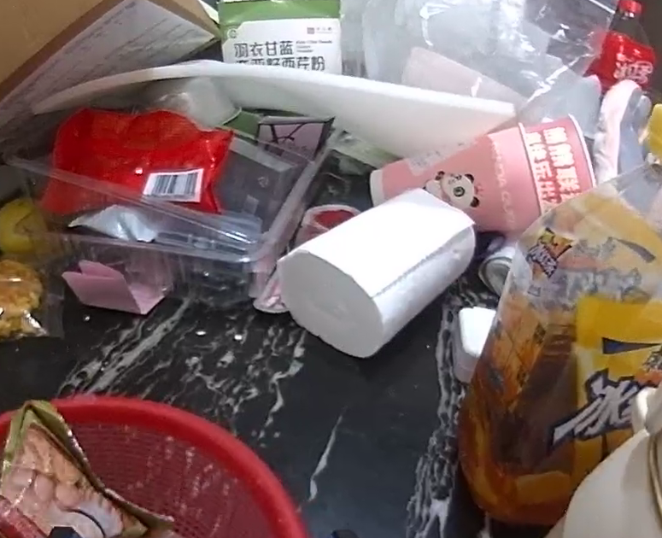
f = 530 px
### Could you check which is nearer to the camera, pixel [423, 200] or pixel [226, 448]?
pixel [226, 448]

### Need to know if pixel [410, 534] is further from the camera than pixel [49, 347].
no

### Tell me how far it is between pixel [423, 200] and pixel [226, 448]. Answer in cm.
24.9 cm

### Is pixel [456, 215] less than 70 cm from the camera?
yes

